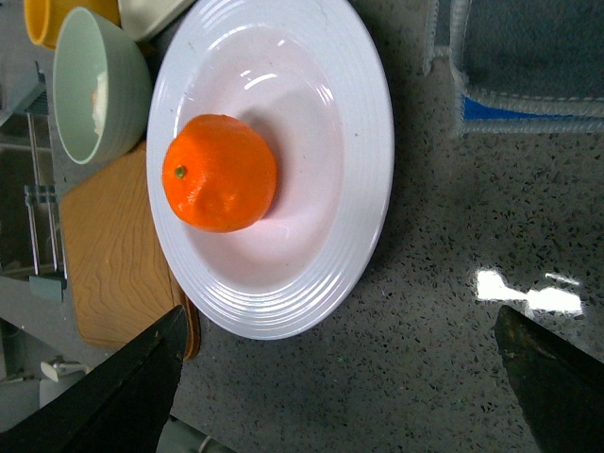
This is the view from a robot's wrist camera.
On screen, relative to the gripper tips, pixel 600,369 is lower.
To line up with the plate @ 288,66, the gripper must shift left.
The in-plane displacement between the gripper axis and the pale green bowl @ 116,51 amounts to 162 mm to the left and 44 mm up.
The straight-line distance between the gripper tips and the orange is 139 mm.
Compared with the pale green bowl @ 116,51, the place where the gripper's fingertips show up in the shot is lower.
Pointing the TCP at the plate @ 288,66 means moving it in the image up.
